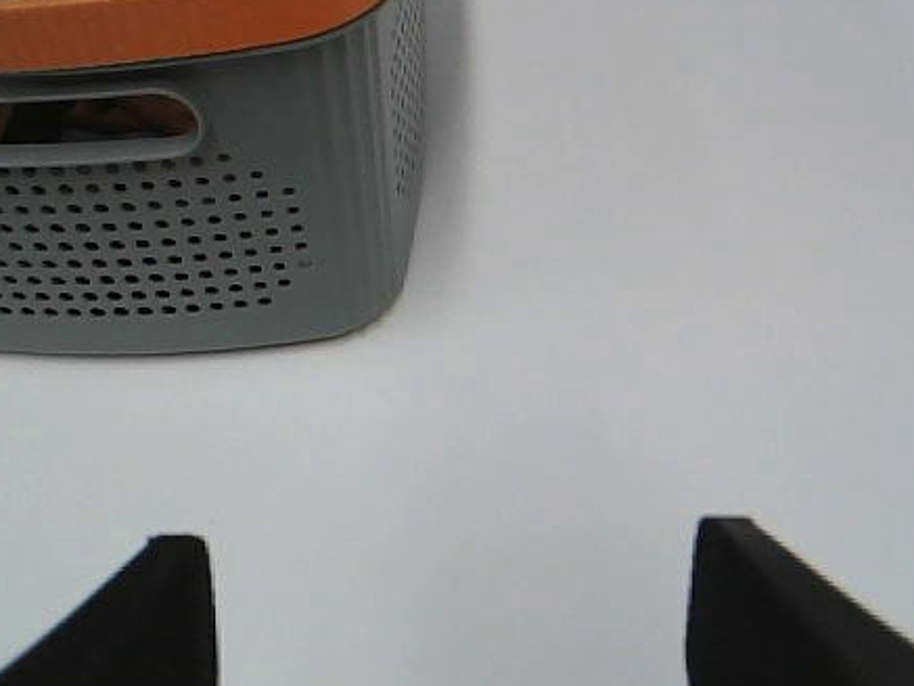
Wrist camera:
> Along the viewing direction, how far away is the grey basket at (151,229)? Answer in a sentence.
The picture puts the grey basket at (151,229) at a depth of 0.41 meters.
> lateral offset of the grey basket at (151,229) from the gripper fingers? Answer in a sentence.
The left-right offset of the grey basket at (151,229) with respect to the end effector is 0.11 meters left.
